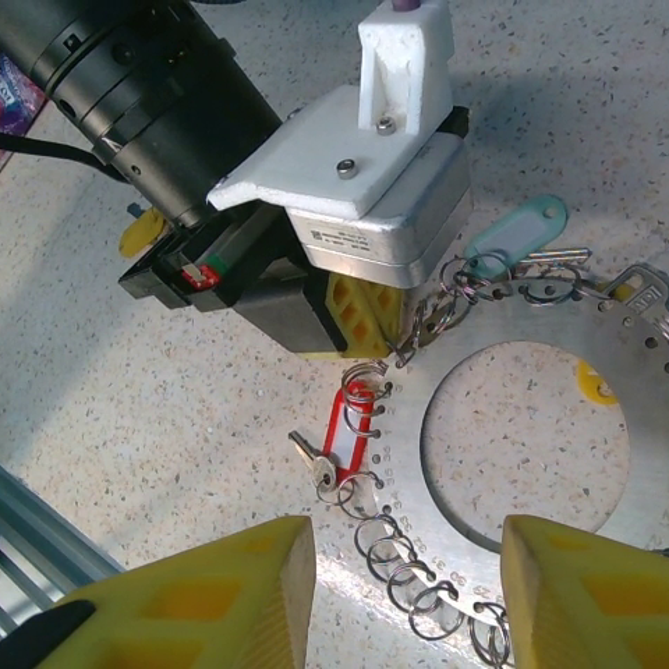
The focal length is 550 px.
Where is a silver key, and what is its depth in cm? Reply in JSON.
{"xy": [650, 300], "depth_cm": 21.0}
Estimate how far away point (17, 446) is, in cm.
39.5
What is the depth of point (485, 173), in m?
0.256
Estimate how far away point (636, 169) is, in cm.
22.4
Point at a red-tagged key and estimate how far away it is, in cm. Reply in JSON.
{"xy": [346, 446], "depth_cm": 26.2}
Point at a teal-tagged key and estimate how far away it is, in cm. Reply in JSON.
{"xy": [538, 222], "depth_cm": 23.7}
